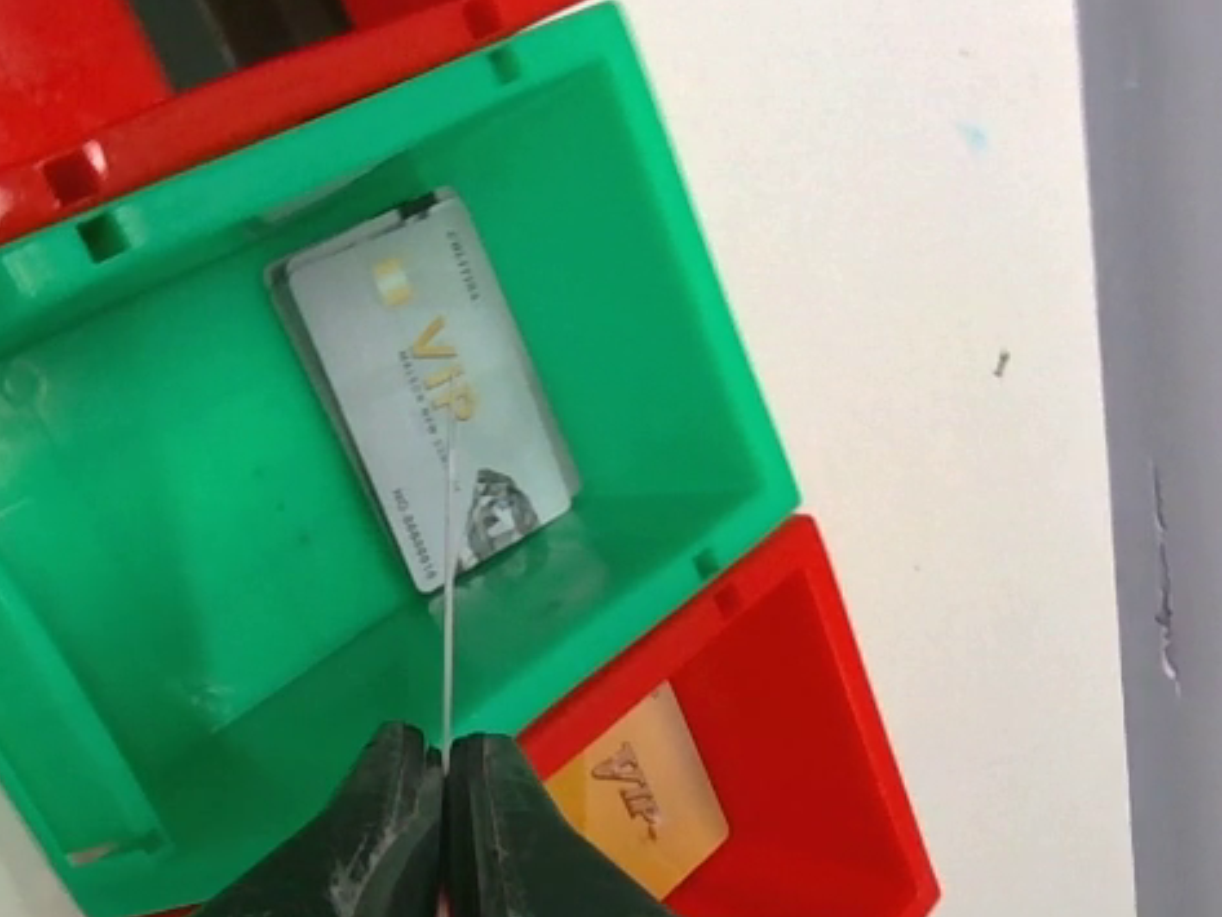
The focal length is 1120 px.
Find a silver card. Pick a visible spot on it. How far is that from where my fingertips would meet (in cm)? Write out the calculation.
Where the fingertips would meet: at (442, 747), depth ≈ 14.9 cm
Silver card: at (424, 422), depth ≈ 28.3 cm
Ahead = object depth - fingertip depth = 28.3 - 14.9 = 13.4 cm
Right of the fingertips ≈ -0.7 cm
Down from the fingertips ≈ -6.6 cm
Straight-line distance = √(ahead² + right² + down²) = √(13.4² + (-0.7)² + (-6.6)²) = 15.0 cm
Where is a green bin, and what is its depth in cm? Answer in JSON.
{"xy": [122, 566], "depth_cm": 25.7}
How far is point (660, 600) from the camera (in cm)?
24.3
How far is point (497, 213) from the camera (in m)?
0.274
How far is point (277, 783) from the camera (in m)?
0.235
